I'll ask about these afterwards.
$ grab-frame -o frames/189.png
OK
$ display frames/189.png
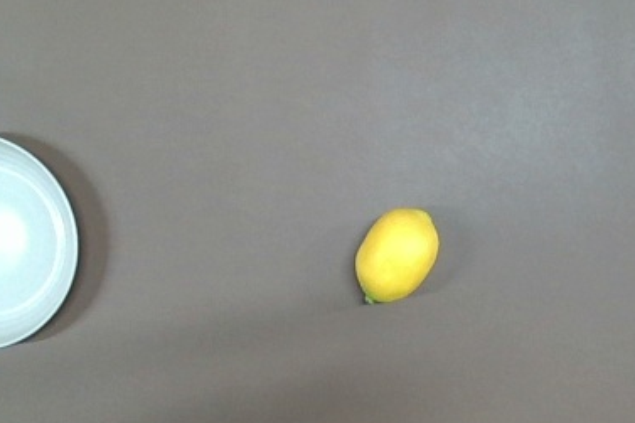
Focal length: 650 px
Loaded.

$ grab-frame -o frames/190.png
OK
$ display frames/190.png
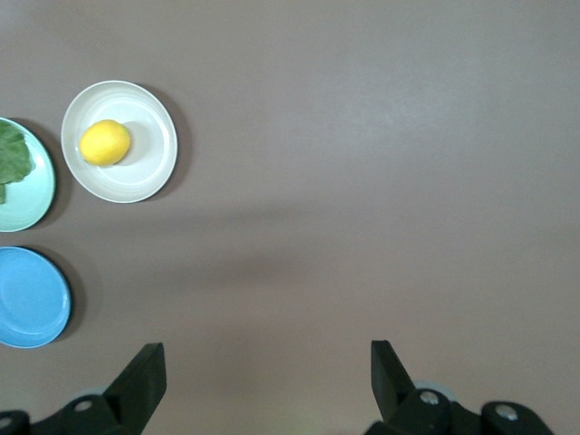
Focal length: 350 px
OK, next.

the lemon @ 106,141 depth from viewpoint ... 53.8 cm
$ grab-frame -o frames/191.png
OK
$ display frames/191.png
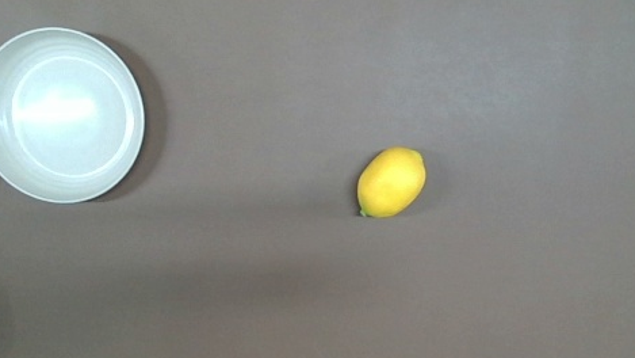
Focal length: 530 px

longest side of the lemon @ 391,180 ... 9.3 cm
